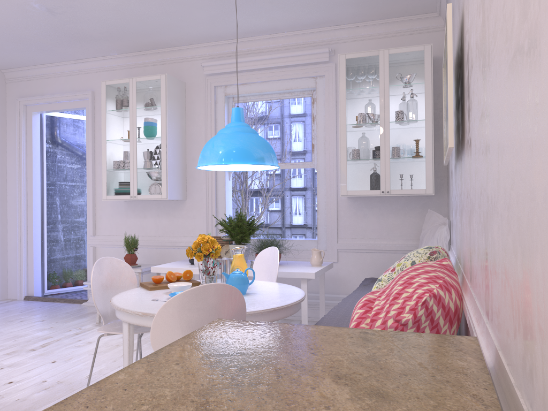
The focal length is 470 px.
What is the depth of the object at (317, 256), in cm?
421.8
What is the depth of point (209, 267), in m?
2.80
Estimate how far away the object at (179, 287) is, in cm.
290.3
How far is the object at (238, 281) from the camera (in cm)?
283.6
